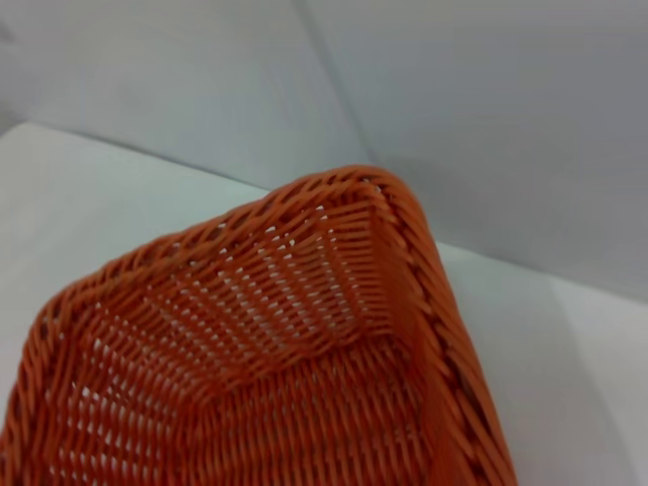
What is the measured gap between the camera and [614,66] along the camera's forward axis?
0.20m

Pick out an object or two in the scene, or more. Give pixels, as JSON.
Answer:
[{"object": "basket", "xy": [334, 303]}]

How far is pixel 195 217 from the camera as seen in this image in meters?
0.50
